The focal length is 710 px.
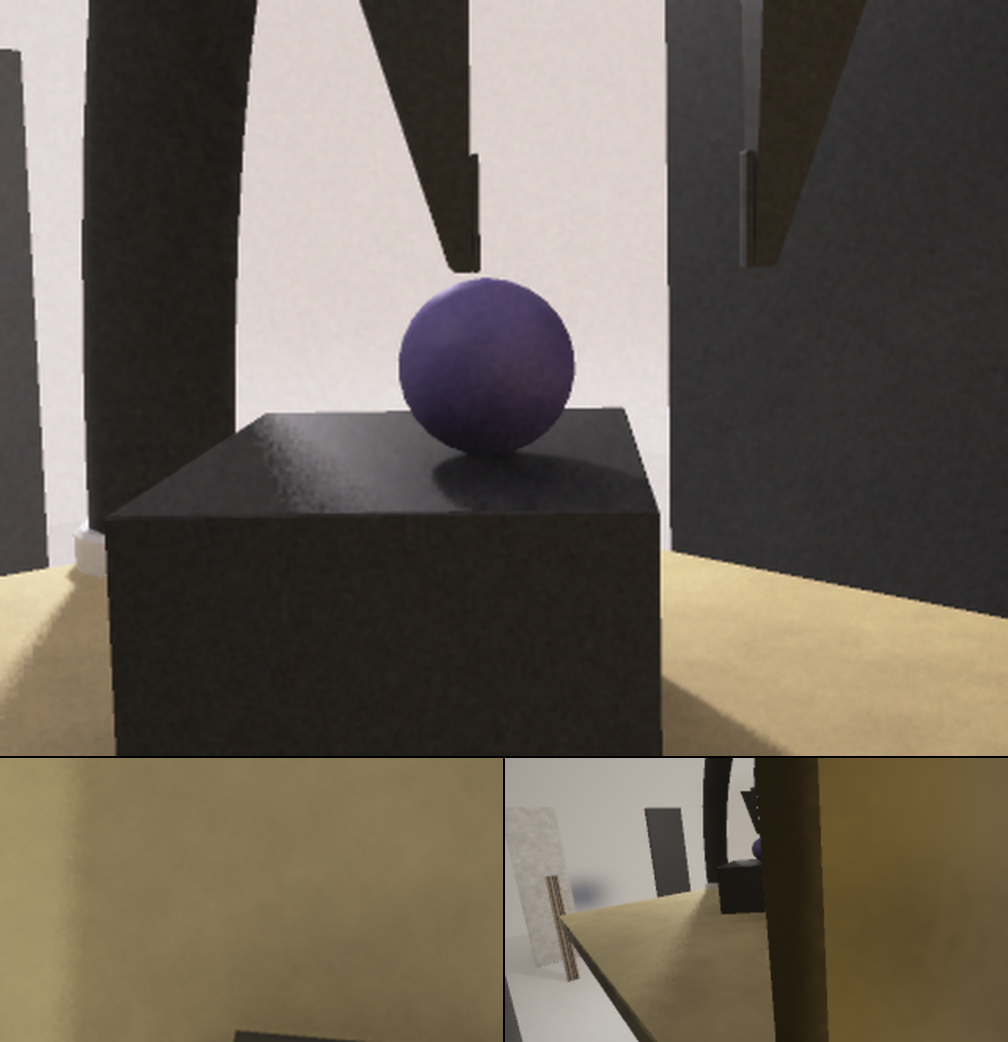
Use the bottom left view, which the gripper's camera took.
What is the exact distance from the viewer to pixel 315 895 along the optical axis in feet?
1.002

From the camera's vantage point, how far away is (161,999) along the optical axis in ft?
1.028

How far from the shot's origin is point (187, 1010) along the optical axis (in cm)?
31.3

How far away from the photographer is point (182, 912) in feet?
1.013

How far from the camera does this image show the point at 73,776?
0.305m

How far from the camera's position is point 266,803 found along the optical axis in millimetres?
302

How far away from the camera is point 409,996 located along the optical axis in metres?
0.308

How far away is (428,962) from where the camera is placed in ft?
1.005
